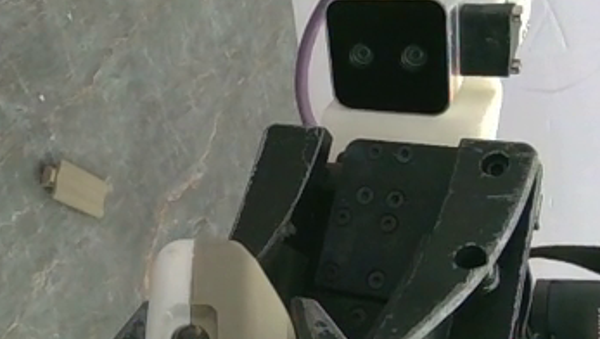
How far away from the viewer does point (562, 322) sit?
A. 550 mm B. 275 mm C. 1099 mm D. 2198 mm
B
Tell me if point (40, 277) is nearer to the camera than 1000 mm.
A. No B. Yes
B
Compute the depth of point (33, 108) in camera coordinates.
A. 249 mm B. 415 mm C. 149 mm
B
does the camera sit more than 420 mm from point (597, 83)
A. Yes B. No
A
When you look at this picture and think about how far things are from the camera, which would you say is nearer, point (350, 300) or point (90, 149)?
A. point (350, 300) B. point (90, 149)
A
